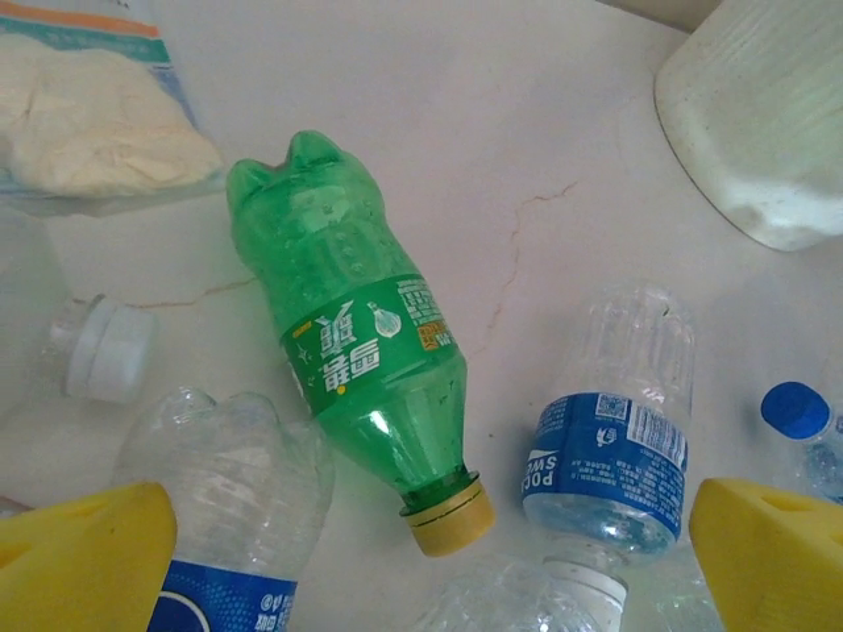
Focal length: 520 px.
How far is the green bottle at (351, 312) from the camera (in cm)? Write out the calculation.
Real size: about 14.9 cm
Opposite edges: (278, 167), (468, 543)
Size in pixels = sqrt((468 - 278)^2 + (543 - 167)^2) = 421 px
Depth = focal length * real size / size in pixels = 520 * 14.9 / 421 = 18.4 cm
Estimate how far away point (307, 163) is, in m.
0.189
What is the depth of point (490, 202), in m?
0.308
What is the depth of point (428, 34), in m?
0.345
